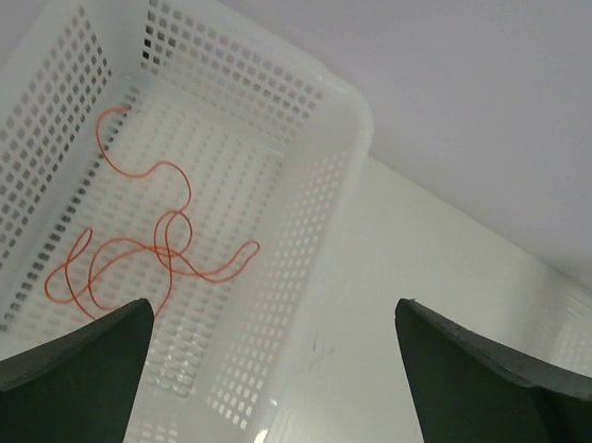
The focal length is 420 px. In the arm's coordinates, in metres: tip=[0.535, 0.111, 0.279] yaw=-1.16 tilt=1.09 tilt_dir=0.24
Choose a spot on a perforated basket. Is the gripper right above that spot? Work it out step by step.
Perforated basket: pixel (268, 133)
Spot straight below the gripper: (194, 327)
Gap right in the image ≈ 0.067 m
Gap up in the image ≈ 0.197 m
Image right, in the arm's axes = (cos(yaw), sin(yaw)) = (cos(-1.16), sin(-1.16)) = (0.399, -0.917)
Image up, in the arm's axes = (-sin(yaw), cos(yaw)) = (0.917, 0.399)
Move = gap right × image right + gap up × image up = 0.067 × (0.399, -0.917) + 0.197 × (0.917, 0.399) = (0.207, 0.017) m
Target = tip + move = (0.535, 0.111) + (0.207, 0.017) = (0.742, 0.128) m
Length of the move = √(0.207² + 0.017²) = 0.208 m
Lined up (within 0.02 m)? 0.208 ≥ 0.02, so no
